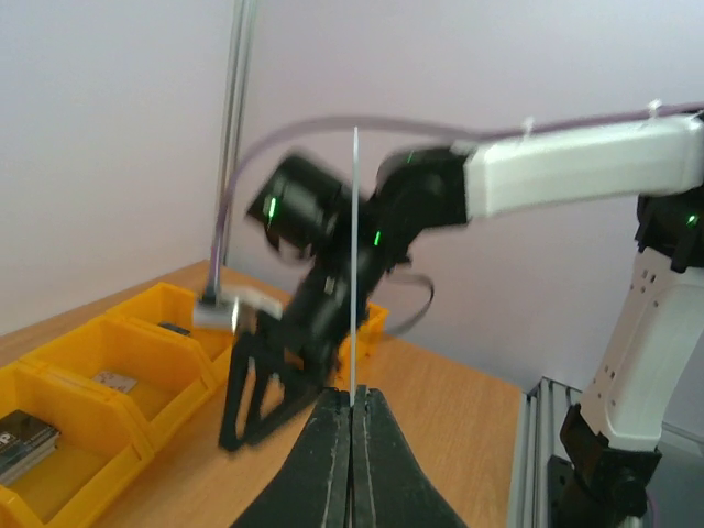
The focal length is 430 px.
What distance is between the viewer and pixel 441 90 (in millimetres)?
716

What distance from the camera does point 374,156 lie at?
31.31 inches

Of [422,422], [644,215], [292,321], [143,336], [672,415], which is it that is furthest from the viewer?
[672,415]

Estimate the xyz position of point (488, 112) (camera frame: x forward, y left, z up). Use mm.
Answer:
(696, -228, 240)

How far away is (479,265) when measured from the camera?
30.39 inches

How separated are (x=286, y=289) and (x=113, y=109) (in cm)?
47.4

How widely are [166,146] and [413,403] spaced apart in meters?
0.604

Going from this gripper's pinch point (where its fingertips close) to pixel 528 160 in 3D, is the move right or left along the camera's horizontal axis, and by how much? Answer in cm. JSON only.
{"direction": "right", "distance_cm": 13.1}

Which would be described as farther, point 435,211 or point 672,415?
point 672,415

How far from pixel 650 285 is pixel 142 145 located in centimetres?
73.2

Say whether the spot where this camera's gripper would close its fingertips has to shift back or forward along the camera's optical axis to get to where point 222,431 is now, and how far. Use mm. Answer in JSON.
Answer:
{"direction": "forward", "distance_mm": 203}

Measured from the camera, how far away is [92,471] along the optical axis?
0.441 metres

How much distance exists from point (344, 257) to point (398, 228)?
0.048m

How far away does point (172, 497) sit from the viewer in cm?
43.5

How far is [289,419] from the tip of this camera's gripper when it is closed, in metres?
0.224

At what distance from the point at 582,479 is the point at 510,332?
34.0cm

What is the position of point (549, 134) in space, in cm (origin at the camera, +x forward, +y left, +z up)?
(32.7, -15.3, 9.6)

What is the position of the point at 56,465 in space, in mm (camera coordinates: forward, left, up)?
(438, 300, -211)

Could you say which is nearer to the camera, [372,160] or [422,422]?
[422,422]

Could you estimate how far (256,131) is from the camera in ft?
2.871

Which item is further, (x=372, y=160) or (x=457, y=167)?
(x=372, y=160)

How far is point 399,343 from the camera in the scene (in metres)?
0.801

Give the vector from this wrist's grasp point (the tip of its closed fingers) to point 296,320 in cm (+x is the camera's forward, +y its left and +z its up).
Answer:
(22.2, 3.9, -1.0)

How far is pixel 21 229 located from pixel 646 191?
0.720 metres

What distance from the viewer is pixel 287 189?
1.069 feet

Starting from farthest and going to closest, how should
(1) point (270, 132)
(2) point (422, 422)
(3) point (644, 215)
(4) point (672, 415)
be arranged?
1. (1) point (270, 132)
2. (4) point (672, 415)
3. (2) point (422, 422)
4. (3) point (644, 215)

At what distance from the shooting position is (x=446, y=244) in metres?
0.786
